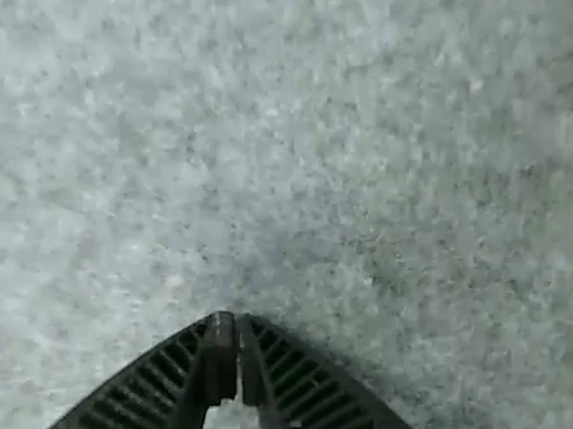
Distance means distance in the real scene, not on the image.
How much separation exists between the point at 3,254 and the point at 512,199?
113 mm

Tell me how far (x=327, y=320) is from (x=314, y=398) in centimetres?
3.0

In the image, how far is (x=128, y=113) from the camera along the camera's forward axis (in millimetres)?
128

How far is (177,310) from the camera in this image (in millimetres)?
130

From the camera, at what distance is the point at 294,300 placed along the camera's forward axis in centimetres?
12.8

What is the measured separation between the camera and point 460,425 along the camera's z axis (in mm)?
126

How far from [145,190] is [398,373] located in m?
0.07

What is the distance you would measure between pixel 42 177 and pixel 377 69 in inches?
3.05

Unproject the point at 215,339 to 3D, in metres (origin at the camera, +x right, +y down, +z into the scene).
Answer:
(-0.014, 0.025, 0.117)

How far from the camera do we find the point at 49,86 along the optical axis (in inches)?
5.08

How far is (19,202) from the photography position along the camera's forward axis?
0.13m

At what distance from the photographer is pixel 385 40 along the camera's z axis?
0.403 ft

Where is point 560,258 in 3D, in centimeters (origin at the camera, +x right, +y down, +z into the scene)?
(5.6, 0.9, 12.3)

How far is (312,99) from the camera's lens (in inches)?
4.92

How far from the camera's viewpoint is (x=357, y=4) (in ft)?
0.40

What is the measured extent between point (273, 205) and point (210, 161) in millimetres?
17

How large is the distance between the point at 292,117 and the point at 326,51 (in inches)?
0.59

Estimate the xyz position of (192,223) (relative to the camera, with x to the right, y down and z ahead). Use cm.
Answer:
(-2.1, 0.2, 12.9)
